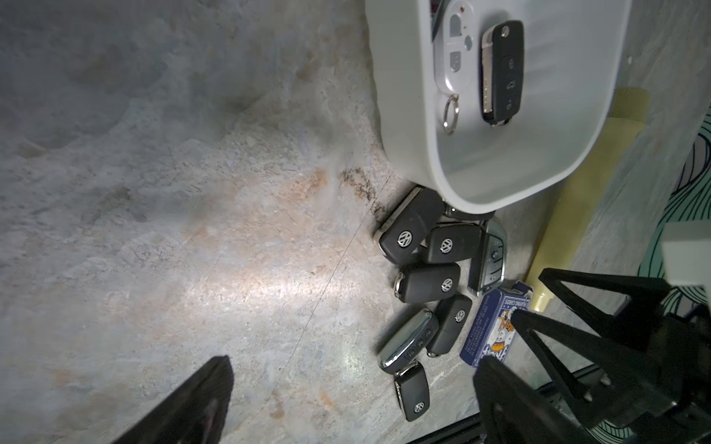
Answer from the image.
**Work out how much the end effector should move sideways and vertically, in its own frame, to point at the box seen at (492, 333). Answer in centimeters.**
Right by 16.1 cm and down by 14.3 cm.

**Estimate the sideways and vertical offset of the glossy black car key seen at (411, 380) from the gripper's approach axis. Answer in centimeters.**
Right by 6.0 cm and down by 15.3 cm.

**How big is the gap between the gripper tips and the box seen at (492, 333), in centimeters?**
~25.5 cm.

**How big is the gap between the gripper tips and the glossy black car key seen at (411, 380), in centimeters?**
~19.0 cm.

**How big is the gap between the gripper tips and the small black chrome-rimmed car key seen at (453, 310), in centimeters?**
~18.2 cm.

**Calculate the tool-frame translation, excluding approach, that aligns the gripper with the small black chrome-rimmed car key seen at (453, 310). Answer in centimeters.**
Right by 10.0 cm and down by 9.3 cm.

